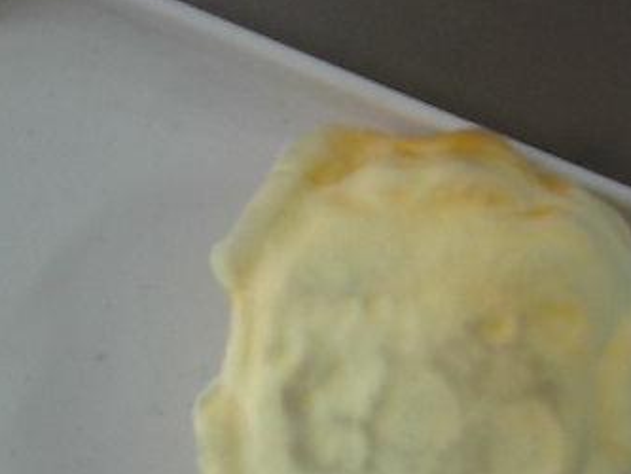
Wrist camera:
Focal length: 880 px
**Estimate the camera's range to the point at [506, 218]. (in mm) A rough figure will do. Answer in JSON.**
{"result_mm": 120}

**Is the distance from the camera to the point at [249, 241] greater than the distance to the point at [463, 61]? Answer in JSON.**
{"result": false}

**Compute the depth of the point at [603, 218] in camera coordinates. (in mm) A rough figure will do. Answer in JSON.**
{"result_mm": 125}

